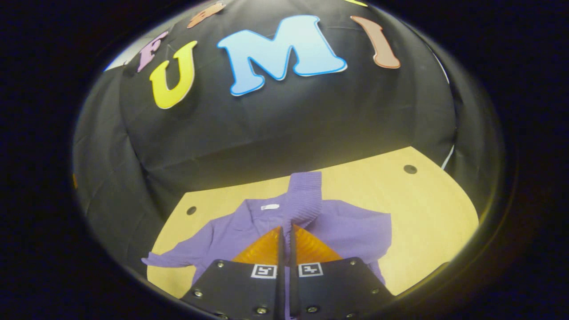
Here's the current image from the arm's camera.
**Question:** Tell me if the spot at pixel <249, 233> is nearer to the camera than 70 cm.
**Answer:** yes

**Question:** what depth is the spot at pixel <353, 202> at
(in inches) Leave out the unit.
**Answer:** 14.1

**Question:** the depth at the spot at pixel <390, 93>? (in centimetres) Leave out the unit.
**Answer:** 35.9

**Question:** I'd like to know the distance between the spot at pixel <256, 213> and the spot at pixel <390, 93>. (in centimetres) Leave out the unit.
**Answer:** 66.9

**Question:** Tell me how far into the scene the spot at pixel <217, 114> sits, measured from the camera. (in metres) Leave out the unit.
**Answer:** 0.439

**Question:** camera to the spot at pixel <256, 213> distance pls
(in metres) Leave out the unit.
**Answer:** 0.415

